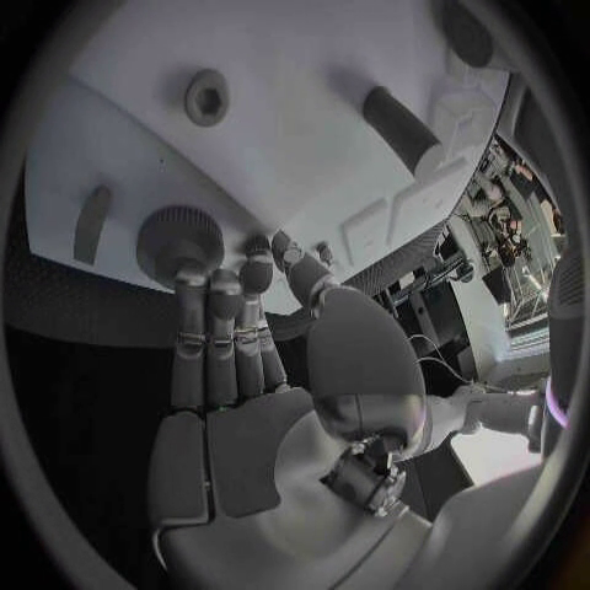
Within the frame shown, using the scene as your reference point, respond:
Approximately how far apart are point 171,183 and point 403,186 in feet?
0.60

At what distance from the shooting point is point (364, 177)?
10.6 centimetres

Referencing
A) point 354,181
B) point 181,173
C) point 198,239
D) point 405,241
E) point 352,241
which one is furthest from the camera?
point 405,241

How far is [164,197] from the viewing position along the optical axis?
68 millimetres

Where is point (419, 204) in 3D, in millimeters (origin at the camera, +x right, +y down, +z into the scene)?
(153, -86, 150)

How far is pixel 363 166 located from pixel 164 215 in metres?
0.12

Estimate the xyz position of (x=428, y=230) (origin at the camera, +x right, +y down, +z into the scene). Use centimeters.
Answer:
(26.7, -10.0, 24.6)

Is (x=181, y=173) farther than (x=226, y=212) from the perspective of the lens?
No

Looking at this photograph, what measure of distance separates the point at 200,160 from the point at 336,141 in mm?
64

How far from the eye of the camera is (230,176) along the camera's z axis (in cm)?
6.6

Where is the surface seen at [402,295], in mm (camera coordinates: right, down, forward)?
(726, 2, 930)

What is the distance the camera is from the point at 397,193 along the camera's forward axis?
0.13 metres

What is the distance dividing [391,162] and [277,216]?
95 millimetres

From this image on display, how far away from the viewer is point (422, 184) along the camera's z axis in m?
0.12

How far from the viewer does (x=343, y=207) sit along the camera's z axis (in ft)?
0.43

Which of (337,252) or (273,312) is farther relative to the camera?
(273,312)

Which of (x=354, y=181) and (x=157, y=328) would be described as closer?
(x=354, y=181)

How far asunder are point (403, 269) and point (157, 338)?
0.63 m

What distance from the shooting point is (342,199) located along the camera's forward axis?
0.12 meters

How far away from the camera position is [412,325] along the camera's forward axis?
0.96m

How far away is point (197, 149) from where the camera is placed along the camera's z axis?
1.95 inches

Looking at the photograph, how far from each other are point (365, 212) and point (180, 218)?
15.1 centimetres

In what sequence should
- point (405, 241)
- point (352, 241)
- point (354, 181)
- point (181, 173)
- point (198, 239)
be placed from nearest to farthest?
point (181, 173), point (198, 239), point (354, 181), point (352, 241), point (405, 241)
